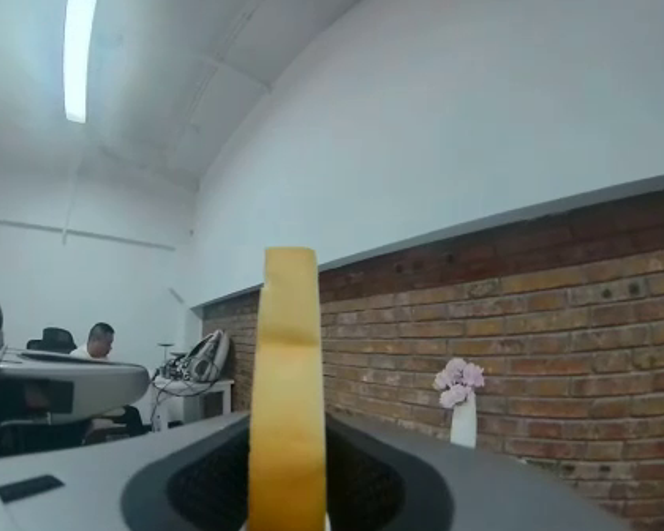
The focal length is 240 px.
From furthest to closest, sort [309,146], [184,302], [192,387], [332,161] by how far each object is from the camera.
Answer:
[184,302]
[192,387]
[309,146]
[332,161]

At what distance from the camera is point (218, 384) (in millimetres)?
1493

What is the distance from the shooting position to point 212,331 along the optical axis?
6.661ft

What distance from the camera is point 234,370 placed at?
1.606m

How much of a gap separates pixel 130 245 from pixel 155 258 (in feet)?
0.983

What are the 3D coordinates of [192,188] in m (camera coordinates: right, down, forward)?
(-1.727, -1.018, 2.682)

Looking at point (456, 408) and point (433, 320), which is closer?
point (456, 408)

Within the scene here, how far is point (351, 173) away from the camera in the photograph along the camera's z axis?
944 millimetres

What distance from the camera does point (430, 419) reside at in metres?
0.674

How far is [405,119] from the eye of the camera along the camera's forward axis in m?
0.801

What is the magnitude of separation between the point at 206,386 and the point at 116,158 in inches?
105.56

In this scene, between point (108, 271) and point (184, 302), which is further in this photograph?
point (184, 302)

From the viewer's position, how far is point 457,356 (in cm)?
68.4

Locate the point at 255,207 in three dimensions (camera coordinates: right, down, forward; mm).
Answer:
(-485, -380, 1482)

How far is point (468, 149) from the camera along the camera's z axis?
638mm

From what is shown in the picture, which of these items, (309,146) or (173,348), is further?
(173,348)

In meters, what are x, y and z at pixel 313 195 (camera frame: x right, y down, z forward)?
(-0.079, -0.323, 1.086)

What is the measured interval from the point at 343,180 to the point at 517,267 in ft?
2.260

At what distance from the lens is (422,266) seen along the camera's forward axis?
836mm

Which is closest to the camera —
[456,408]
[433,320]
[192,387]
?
[456,408]

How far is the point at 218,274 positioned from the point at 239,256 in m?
0.358

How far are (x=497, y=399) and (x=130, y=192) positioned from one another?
3.298 meters

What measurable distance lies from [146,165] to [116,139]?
48.5cm
